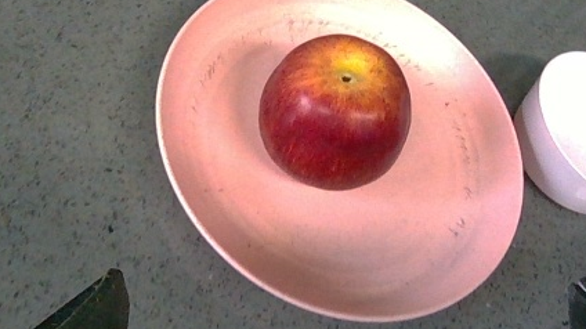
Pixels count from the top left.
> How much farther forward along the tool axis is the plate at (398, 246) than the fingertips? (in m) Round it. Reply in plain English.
Projected onto the approach axis, the distance from the fingertips to the plate at (398, 246) comes to 0.18 m.
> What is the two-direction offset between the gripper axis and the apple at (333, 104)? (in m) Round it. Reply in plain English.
The in-plane displacement from the gripper axis to the apple at (333, 104) amounts to 0.01 m right and 0.03 m down.
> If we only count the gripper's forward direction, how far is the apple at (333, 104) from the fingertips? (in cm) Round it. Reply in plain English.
In the pointing direction, the distance still to close between the jaws and the apple at (333, 104) is 17 cm.
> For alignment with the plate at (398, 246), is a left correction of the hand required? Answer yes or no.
No
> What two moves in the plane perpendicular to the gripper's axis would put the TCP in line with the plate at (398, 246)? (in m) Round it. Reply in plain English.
Aligning the claw with the plate at (398, 246) in the gripper's frame takes 0.05 m right and 0.12 m down.
